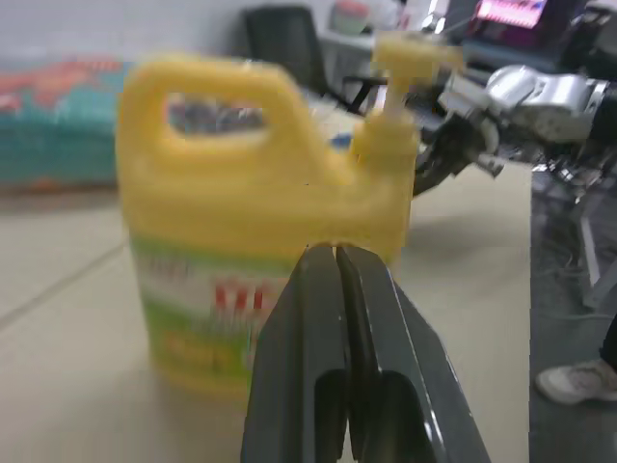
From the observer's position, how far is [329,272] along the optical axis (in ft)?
0.24

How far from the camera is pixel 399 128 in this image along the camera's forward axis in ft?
0.50

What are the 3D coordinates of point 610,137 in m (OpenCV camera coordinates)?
(0.278, -0.088, 0.345)

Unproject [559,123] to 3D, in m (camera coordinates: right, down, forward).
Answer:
(0.233, -0.101, 0.348)

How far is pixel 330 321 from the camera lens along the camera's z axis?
0.06m

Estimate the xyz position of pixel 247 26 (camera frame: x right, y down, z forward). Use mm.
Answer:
(-153, -526, 960)

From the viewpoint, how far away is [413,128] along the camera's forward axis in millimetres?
157

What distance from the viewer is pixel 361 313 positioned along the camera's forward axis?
6.5 centimetres

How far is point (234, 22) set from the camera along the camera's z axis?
37.31 inches

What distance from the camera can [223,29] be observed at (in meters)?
0.94

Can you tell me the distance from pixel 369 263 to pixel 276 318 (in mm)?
22

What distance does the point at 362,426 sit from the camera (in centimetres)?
6.2

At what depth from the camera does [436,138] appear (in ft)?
1.20
